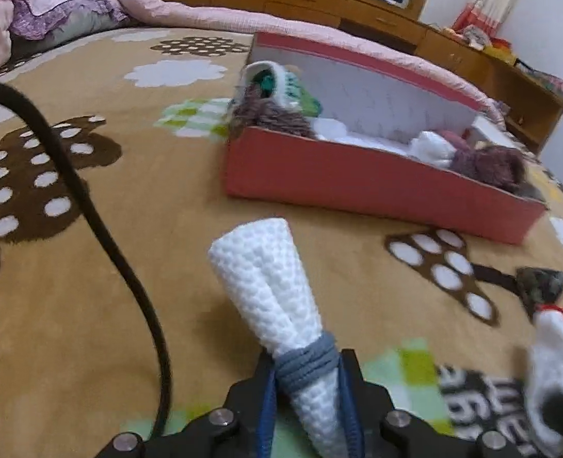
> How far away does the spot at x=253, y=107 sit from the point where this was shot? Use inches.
It's 6.6 in away.
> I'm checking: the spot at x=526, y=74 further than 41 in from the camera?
Yes
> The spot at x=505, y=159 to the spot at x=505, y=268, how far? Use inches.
I get 4.0 in.
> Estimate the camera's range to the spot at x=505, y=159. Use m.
The depth is 0.231 m.
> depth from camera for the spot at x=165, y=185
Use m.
0.198 m, roughly.
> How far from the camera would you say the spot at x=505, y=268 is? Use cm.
About 20.8 cm.
